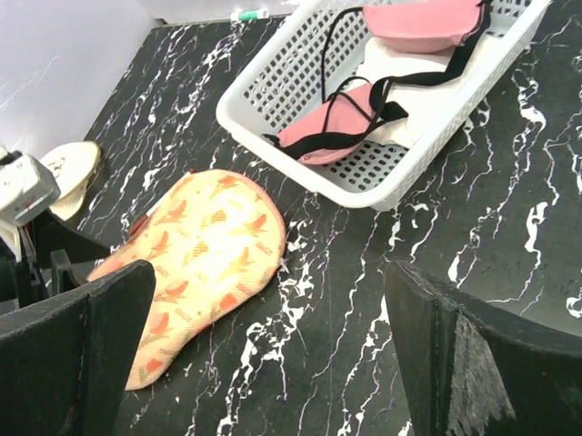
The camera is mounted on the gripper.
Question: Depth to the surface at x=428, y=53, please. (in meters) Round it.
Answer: about 0.46 m

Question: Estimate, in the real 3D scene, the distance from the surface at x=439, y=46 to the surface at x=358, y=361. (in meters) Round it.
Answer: about 0.35 m

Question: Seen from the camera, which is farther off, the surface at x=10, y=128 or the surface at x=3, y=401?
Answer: the surface at x=10, y=128

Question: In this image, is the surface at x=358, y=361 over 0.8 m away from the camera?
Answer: no

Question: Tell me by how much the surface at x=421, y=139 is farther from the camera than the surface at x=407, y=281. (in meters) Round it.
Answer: about 0.21 m

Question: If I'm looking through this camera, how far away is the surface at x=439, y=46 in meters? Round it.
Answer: about 0.44 m

